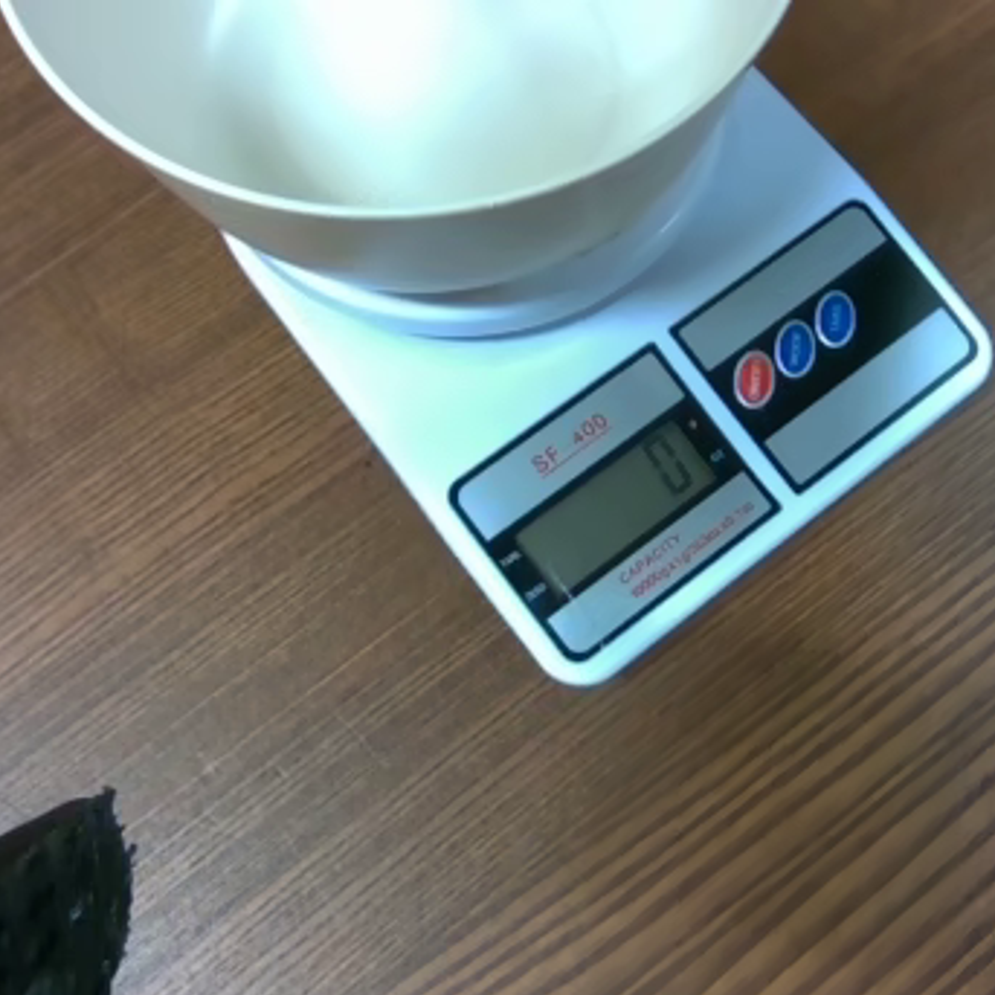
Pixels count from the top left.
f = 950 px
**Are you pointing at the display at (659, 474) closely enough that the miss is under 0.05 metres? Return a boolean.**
True

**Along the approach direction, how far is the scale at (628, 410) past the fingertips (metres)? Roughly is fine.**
0.16 metres.

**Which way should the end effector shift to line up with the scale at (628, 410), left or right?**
Right.

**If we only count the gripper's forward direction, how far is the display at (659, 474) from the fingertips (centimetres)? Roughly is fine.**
15 centimetres.

